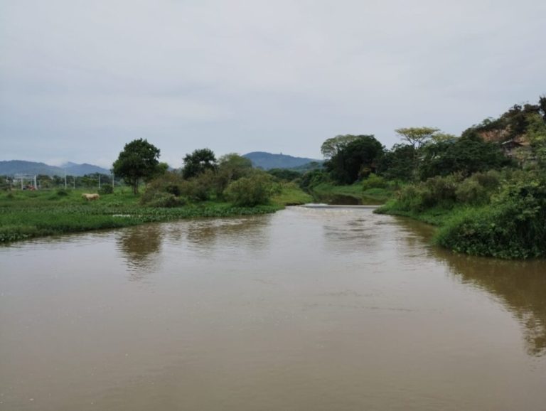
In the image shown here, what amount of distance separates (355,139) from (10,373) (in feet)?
207

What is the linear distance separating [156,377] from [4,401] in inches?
66.7

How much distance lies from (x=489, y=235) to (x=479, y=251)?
0.54 m

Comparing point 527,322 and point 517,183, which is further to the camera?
point 517,183

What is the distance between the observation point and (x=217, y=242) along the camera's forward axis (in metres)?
16.6

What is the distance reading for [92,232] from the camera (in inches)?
753

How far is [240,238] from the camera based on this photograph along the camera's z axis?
57.4ft

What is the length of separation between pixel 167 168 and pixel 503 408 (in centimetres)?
4283

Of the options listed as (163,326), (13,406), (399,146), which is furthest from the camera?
(399,146)

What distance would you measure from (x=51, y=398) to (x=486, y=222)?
12195mm

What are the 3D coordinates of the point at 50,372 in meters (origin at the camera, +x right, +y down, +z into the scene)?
(-2.90, 2.18, 5.67)

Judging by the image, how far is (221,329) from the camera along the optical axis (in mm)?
7152

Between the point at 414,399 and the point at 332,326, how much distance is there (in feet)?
7.91

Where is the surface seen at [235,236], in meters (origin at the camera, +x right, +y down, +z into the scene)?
(-1.56, 1.29, 18.12)

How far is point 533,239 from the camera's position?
12.3 metres

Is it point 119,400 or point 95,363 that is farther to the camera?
point 95,363

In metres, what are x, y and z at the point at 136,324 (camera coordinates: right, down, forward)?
(-2.32, 2.03, 7.41)

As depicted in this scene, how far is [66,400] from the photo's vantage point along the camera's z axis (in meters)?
5.01

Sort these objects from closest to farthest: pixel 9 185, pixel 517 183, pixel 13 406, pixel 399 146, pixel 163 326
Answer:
pixel 13 406
pixel 163 326
pixel 517 183
pixel 9 185
pixel 399 146

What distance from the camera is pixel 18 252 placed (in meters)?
14.3

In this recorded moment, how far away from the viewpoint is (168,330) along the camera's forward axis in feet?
23.4

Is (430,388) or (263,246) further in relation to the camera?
(263,246)

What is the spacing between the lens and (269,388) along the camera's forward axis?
17.3 ft
